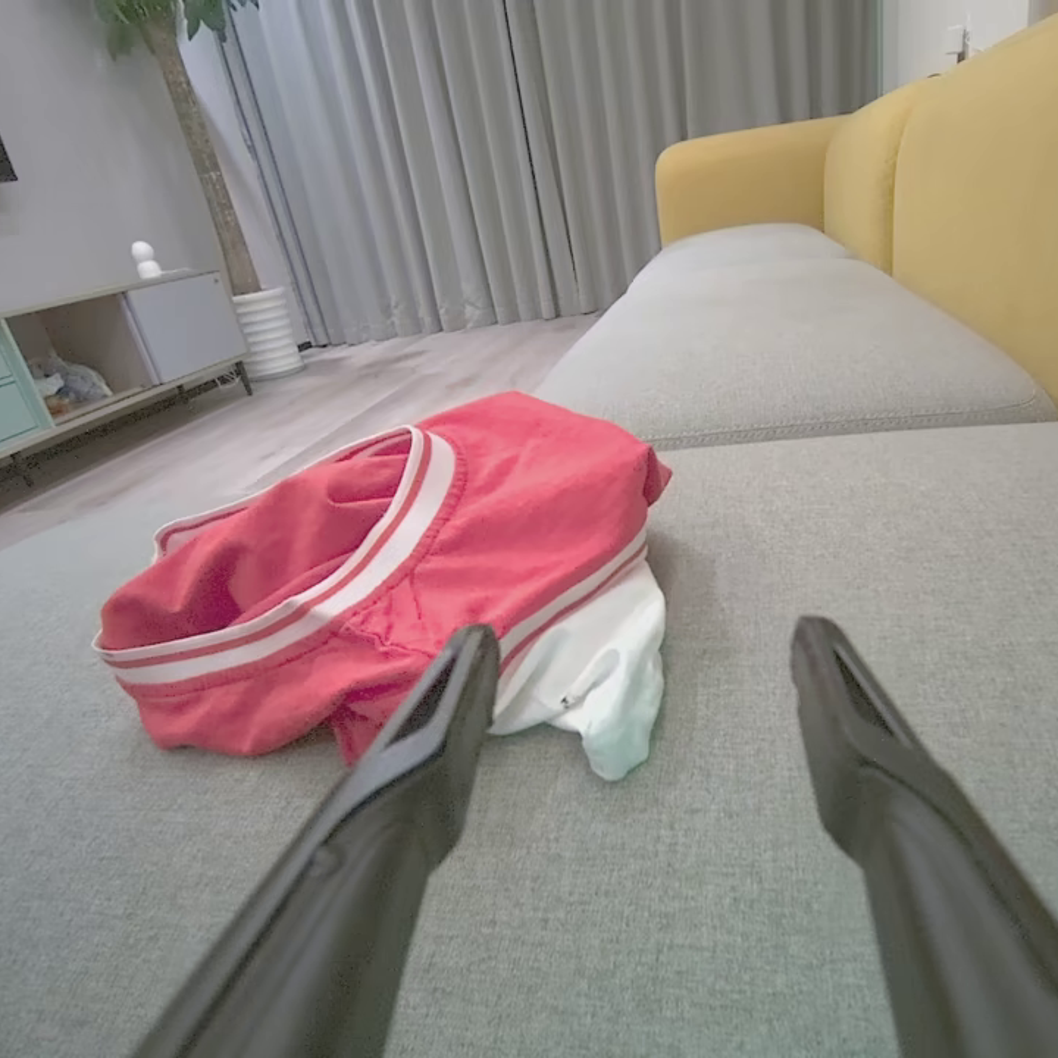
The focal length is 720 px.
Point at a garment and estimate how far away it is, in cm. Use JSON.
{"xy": [460, 523], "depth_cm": 26.9}
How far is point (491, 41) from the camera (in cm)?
326.0
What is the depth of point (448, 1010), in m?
0.18
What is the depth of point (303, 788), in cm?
24.8
